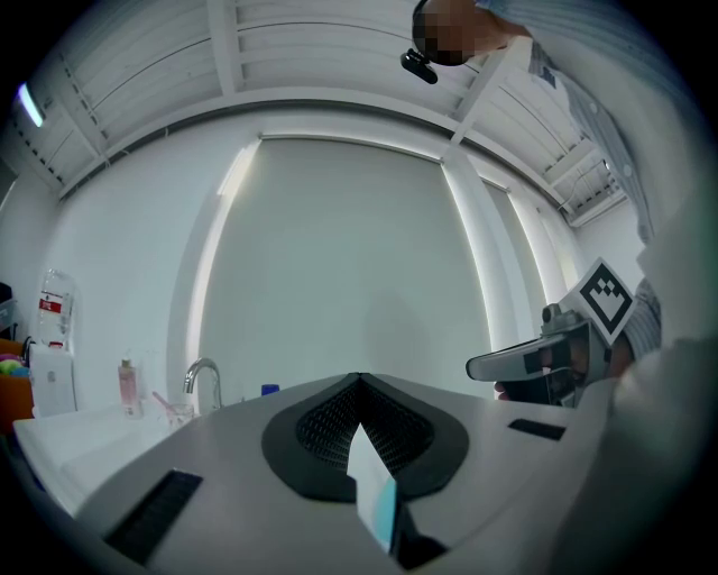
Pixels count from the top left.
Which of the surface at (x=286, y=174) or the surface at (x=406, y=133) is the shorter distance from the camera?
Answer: The surface at (x=286, y=174)
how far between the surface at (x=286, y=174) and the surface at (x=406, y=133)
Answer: ~39.8 in
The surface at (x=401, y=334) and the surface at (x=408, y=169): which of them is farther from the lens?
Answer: The surface at (x=408, y=169)
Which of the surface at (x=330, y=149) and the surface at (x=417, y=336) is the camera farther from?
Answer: The surface at (x=330, y=149)
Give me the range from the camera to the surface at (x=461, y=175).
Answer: ~42.4 in
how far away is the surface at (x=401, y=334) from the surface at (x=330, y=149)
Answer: ~52.9 in
